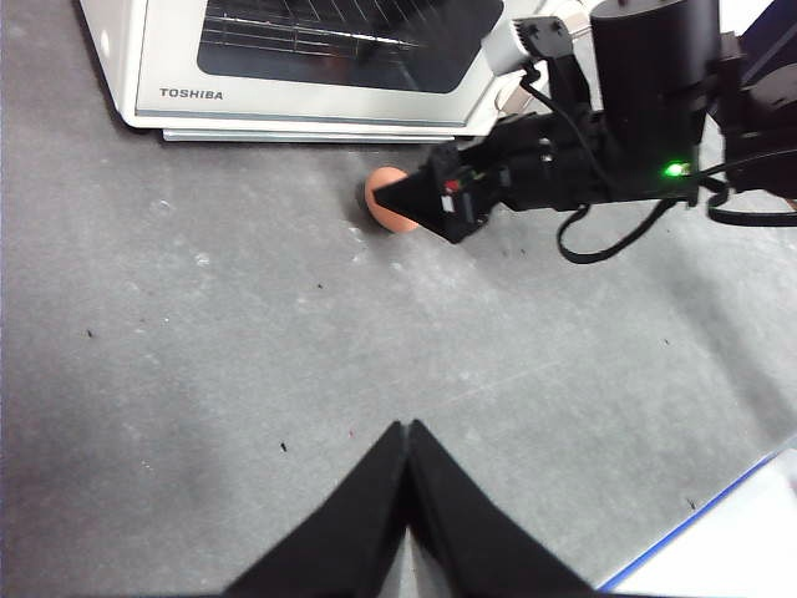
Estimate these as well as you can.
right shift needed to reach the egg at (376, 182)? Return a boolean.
false
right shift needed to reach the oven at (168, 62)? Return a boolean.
false
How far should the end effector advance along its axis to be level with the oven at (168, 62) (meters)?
Still 0.277 m.
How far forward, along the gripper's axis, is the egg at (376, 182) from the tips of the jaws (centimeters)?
About 35.3 cm along the axis.
